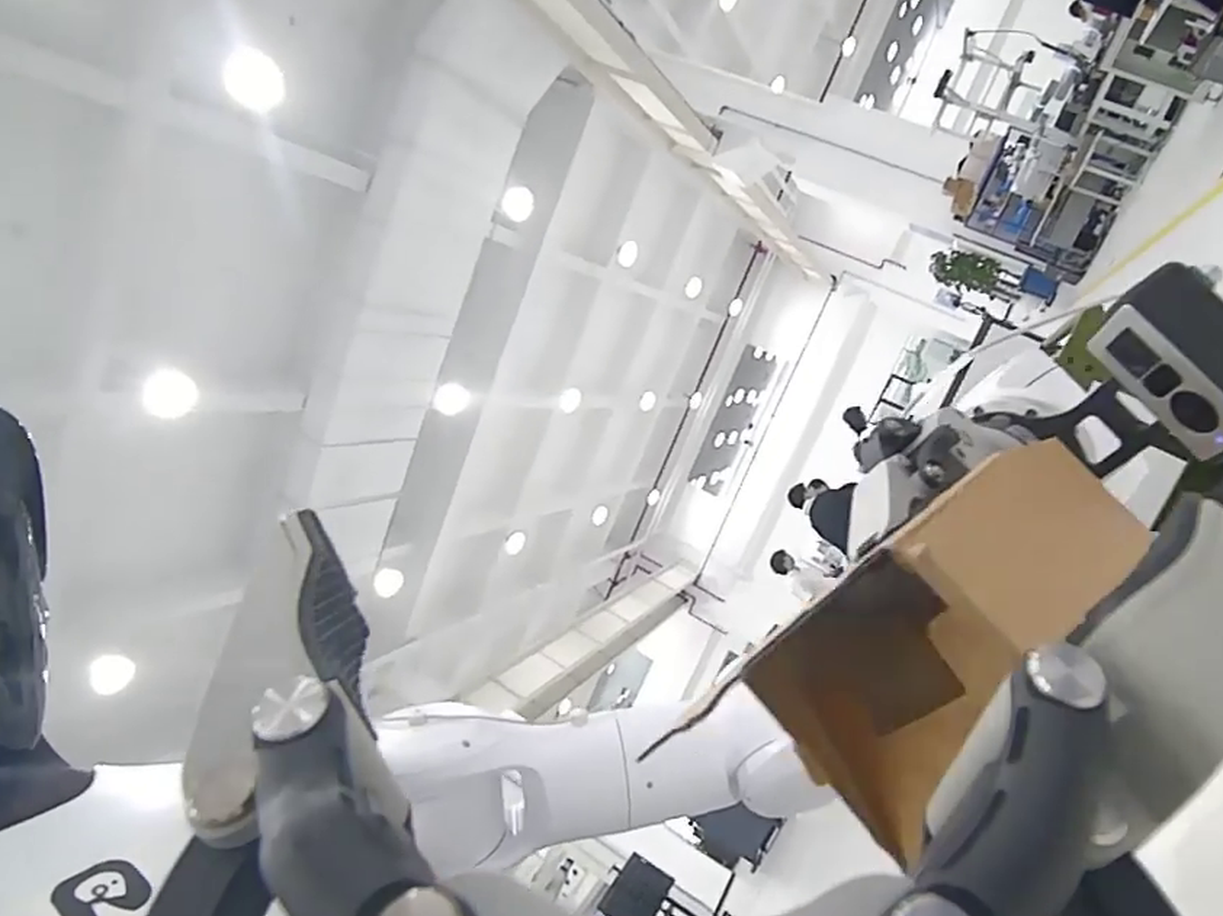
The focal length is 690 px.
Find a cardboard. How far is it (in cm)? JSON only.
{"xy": [882, 680], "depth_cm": 20.2}
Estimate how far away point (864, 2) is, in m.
6.107
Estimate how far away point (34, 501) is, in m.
0.404
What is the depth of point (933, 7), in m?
5.773
